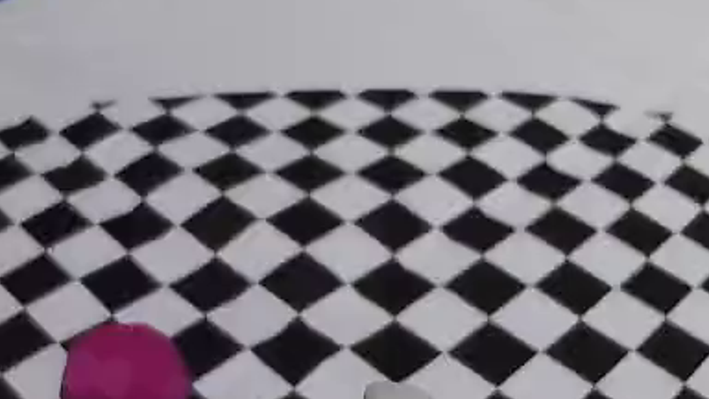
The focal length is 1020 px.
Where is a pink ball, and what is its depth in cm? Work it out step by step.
Position in the image: (126, 381)
Edges: (63, 389), (189, 389)
Size in pixels = 189 - 63 = 126 px
Actual size: about 3.2 cm
Depth = focal length * actual size / size in pixels = 1020 * 3.2 / 126 = 25.9 cm
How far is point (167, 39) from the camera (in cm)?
44.7
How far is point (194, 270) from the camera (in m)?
0.32
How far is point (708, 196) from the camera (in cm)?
34.0
